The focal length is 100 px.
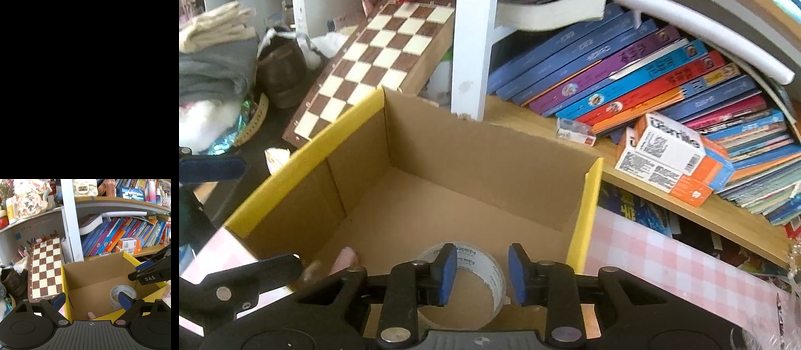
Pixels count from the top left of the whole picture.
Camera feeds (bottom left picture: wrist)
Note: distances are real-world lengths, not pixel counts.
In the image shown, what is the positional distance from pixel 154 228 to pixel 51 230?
26.91 inches

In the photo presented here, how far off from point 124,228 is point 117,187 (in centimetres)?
23.0

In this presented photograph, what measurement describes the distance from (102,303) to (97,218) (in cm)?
33.6

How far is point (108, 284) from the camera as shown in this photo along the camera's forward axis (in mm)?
374

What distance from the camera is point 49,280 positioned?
325 millimetres

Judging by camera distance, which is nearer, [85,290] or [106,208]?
[85,290]

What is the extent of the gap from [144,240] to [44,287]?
57.9cm

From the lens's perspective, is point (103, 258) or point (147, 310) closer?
point (147, 310)

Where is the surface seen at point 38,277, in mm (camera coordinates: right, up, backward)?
(-173, -46, -331)

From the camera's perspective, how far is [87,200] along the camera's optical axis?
1.042 ft

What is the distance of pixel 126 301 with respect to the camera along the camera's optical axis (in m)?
0.10

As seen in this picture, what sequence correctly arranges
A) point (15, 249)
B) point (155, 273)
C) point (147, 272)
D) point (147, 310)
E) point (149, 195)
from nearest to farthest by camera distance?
point (147, 310) < point (155, 273) < point (147, 272) < point (149, 195) < point (15, 249)

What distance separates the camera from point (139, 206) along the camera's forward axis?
442 mm

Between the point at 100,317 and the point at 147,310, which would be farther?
the point at 100,317

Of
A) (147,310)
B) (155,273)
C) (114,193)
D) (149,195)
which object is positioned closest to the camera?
(147,310)

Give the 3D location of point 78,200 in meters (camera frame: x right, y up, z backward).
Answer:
(-0.030, 0.239, -0.309)

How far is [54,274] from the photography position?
33.6 centimetres

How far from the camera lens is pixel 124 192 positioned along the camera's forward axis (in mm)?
354

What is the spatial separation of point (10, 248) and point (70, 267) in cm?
47.5

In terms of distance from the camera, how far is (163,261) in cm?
11.0

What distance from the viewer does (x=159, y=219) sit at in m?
0.55

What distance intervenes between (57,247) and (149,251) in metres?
0.51

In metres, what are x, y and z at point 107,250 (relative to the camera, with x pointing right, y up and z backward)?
(0.116, 0.075, -0.510)
